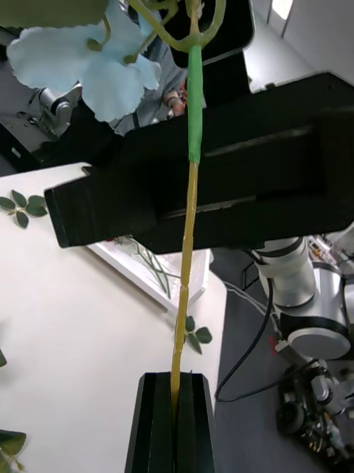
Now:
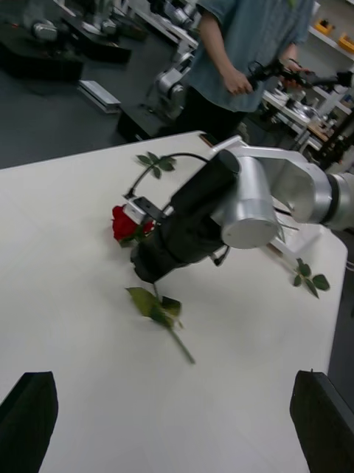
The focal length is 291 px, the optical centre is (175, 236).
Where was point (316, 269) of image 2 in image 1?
[200, 320]
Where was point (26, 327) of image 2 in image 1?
out of view
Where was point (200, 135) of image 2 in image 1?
[82, 168]
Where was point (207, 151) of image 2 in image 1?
hidden
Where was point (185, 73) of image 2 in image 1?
[73, 88]
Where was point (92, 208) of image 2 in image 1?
out of view
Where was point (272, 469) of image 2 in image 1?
out of view
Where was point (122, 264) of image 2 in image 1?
out of view
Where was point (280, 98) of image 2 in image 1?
hidden
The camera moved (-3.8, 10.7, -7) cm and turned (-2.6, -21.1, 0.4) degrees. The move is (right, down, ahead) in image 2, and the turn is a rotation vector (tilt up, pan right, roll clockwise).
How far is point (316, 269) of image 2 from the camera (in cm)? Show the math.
Same point in image 1: (200, 320)
Lens distortion: small
Without the rotation = (200, 320) rotated by (2.6, 21.1, -0.4) degrees = (317, 313)
Shift in y = 313 - 269 = 44 px
Pixels from centre = 313 - 236 = 77 px
Depth = (focal length * move down - pixels from centre * move ahead) / shift = (291 * 10.7 - 77 * (-7)) / 44 = (3113.7 - (-539)) / 44 = 3652.7 / 44 = 83.0 cm
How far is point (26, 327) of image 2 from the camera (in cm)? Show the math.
Same point in image 1: out of view, so can't triangulate
Estimated depth ≈ 38.3 cm
